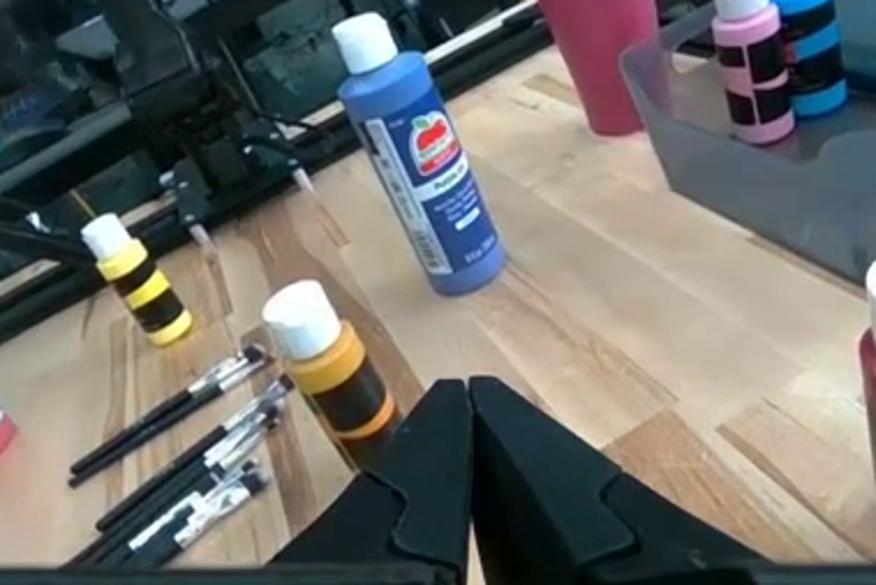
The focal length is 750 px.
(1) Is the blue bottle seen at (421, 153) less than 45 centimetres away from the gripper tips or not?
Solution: yes
